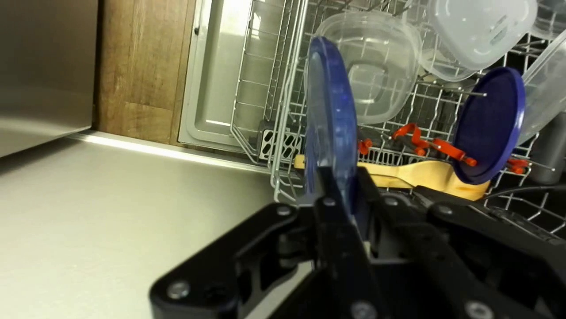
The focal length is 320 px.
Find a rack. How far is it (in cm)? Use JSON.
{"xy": [433, 100], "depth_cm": 59.2}
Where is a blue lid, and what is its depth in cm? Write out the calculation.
Position in the image: (486, 136)
Opposite edges: (474, 184), (504, 67)
Apparent size = sqrt((504 - 474)^2 + (184 - 67)^2) = 121 px
Physical size: about 18.0 cm
Distance from the camera = focal length * physical size / apparent size = 320 * 18.0 / 121 = 47.6 cm
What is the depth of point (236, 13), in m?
0.823
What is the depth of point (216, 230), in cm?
61.6
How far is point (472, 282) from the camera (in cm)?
7.7
